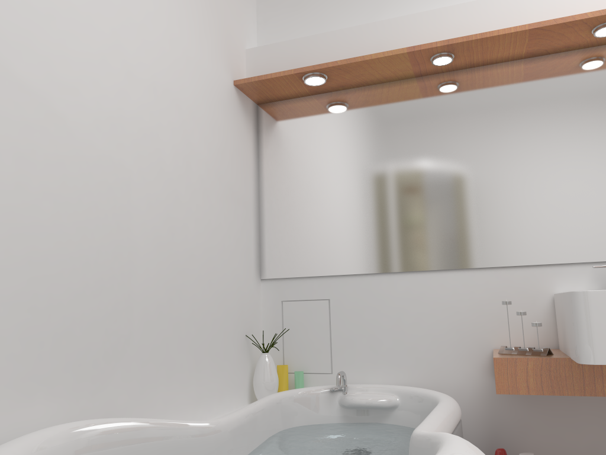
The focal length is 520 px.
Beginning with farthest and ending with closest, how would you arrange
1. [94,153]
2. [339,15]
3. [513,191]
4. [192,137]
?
[339,15] > [513,191] > [192,137] > [94,153]

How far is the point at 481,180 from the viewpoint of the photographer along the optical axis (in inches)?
88.5

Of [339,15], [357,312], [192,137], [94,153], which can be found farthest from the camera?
[339,15]

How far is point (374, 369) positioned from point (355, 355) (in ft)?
0.33

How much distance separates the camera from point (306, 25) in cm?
265

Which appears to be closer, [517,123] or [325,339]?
[517,123]

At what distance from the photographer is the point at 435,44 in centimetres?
213

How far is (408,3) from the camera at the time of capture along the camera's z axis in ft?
8.13

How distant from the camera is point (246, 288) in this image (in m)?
2.38

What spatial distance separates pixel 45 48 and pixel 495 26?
173cm

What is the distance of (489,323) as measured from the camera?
7.12 feet

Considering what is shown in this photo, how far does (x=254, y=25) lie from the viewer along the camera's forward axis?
272 centimetres

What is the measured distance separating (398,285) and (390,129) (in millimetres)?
715

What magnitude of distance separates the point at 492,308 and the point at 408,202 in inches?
22.5

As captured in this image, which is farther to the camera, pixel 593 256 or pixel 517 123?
pixel 517 123

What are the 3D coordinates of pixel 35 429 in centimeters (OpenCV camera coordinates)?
(-64, 48, 125)

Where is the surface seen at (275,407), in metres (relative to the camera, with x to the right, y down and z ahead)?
(-0.10, 0.68, 2.00)

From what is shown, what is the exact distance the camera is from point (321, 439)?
6.13 feet

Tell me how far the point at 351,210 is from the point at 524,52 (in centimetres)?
99

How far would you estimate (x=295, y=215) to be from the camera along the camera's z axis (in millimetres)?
2520

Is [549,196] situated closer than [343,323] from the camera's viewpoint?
Yes

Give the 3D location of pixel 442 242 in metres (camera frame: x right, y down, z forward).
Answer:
(0.60, 0.07, 2.27)

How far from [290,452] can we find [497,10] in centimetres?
191
